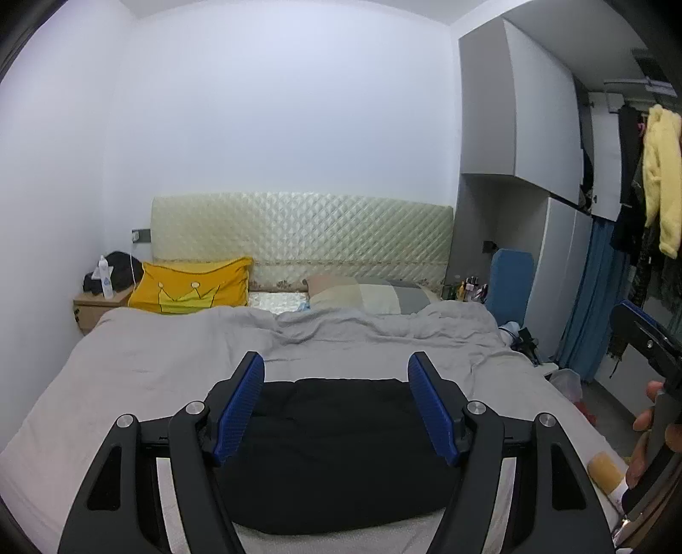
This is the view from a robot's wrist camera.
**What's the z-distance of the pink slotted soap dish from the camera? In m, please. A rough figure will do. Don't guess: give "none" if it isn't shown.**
none

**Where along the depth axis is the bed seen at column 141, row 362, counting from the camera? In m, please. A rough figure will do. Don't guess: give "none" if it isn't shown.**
0.7

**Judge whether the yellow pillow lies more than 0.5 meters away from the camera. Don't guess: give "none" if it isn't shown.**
Yes.

